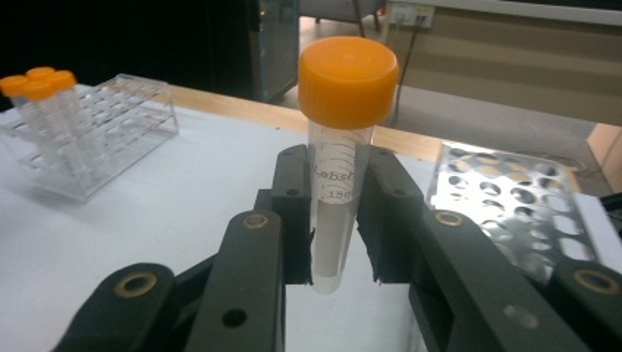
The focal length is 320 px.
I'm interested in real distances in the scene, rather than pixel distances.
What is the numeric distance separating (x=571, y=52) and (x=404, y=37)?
609 millimetres

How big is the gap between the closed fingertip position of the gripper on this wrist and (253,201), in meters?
0.24

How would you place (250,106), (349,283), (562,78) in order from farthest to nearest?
(562,78), (250,106), (349,283)

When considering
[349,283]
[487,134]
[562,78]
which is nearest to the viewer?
[349,283]

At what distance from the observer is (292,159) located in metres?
0.09

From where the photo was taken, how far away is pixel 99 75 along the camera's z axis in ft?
3.60

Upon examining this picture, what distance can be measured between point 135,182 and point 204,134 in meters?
0.12

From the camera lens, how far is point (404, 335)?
0.23 m

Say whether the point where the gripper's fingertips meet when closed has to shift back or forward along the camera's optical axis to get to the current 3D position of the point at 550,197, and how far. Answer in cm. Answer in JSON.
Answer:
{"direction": "forward", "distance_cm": 13.2}

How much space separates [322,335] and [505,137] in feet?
6.38

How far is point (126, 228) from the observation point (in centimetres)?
30.6

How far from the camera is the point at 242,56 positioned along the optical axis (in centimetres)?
148.9

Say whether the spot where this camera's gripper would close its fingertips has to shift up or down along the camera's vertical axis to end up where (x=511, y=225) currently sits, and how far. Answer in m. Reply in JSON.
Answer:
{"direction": "down", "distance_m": 0.028}

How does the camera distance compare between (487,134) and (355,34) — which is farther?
(355,34)

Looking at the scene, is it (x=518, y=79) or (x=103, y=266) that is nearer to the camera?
(x=103, y=266)

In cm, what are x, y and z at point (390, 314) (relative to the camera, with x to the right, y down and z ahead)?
(6.2, 10.7, 24.4)

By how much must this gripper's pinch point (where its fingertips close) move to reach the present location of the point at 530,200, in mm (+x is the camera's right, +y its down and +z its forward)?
(158, 12, 129)

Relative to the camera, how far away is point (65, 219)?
1.026 feet

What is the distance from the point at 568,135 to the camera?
1.84 meters

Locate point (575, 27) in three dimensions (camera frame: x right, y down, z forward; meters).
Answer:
(0.937, -0.526, 1.121)

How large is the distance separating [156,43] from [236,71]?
0.38 m

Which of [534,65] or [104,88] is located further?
[534,65]

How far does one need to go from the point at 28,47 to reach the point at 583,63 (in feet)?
5.91

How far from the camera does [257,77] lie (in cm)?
160.4

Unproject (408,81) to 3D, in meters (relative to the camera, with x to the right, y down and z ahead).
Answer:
(0.448, -0.433, 1.459)

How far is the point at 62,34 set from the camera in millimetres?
941

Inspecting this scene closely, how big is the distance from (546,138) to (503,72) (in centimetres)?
78.7
